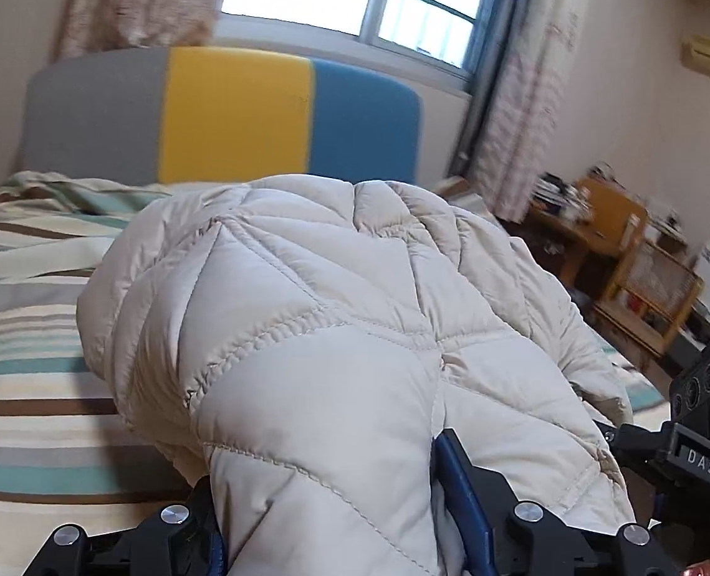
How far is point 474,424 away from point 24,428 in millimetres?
303

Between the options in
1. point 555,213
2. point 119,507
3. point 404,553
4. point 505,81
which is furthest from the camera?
point 555,213

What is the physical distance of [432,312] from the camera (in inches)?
6.01

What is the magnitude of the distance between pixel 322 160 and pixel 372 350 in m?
0.96

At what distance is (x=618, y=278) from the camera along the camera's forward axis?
1450 mm

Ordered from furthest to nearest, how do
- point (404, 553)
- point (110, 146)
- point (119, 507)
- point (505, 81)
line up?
1. point (505, 81)
2. point (110, 146)
3. point (119, 507)
4. point (404, 553)

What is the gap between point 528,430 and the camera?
0.400 ft

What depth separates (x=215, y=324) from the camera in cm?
10.1

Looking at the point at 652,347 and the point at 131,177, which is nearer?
the point at 131,177

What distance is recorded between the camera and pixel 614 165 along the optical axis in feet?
6.19

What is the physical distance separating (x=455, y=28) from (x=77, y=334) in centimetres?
180.3

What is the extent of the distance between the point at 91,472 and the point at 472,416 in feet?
0.79

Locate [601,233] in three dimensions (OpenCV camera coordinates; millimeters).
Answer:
(1235, -322, 1665)

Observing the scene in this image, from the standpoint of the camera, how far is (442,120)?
140.0 cm

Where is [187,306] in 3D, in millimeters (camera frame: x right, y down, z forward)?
(-50, 4, 109)

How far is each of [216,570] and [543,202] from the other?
1.75 metres

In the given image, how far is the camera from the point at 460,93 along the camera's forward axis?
4.501ft

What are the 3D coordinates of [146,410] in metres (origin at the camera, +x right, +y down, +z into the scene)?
(-0.077, 0.043, 0.122)

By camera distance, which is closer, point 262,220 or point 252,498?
point 252,498

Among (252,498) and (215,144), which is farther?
(215,144)

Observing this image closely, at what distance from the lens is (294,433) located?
0.08 metres

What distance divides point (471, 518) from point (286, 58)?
3.529ft

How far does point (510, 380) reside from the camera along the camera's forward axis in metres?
0.14
